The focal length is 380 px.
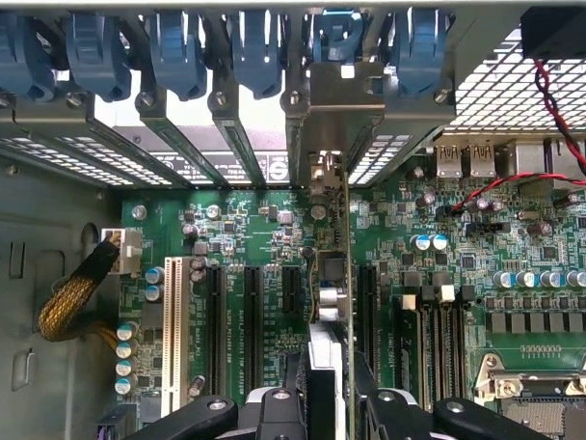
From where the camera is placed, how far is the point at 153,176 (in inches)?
7.22

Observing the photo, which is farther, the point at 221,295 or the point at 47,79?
the point at 221,295

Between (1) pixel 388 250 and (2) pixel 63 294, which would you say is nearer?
(2) pixel 63 294

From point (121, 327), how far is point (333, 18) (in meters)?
0.183

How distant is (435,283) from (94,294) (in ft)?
0.595

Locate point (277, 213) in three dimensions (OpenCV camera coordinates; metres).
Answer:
(-0.009, -0.004, 0.213)

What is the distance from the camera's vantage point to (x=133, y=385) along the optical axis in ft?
0.661

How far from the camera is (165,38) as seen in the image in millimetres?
90

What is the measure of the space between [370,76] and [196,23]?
0.156 ft

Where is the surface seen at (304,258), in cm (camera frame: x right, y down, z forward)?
(0.6, 2.1, 21.1)

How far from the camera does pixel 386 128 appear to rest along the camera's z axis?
11.4 cm

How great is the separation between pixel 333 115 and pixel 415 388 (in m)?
0.159

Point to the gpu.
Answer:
(330, 294)

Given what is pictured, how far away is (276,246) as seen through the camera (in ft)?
0.695

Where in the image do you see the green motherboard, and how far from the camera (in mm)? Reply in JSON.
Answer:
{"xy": [237, 228], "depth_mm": 213}

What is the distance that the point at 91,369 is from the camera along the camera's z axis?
0.632 feet

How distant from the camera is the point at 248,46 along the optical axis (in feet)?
0.298

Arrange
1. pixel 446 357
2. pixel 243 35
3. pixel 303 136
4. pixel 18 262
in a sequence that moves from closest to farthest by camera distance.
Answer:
pixel 243 35
pixel 303 136
pixel 18 262
pixel 446 357

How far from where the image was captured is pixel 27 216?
0.150 metres
